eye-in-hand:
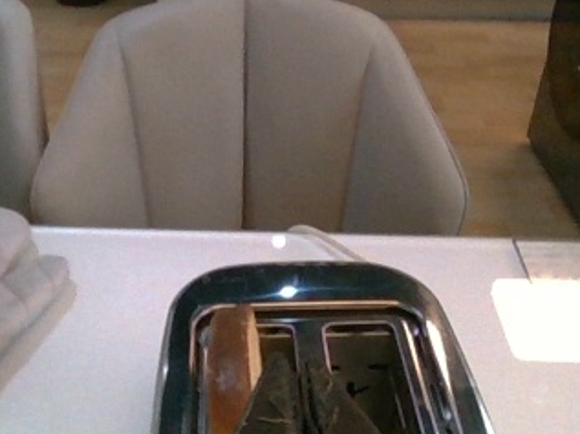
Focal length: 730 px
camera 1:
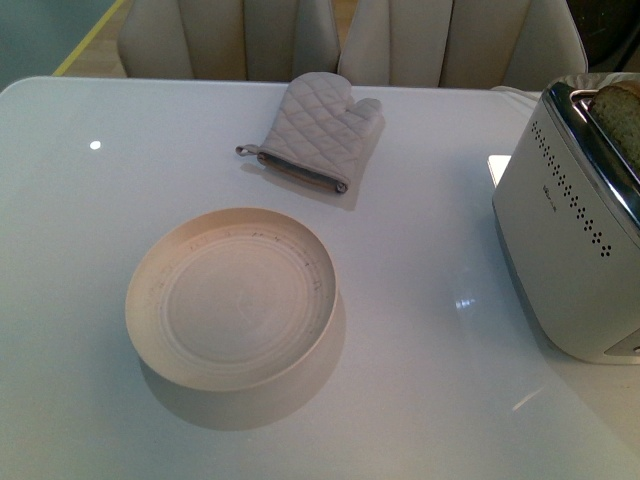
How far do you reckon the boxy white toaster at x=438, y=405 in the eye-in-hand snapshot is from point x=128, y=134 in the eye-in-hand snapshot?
around 59.6 centimetres
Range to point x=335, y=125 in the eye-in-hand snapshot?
around 89.3 centimetres
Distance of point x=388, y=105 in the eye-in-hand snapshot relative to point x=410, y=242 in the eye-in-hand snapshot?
around 18.4 centimetres
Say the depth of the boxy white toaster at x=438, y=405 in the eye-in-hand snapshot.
around 35.3 centimetres
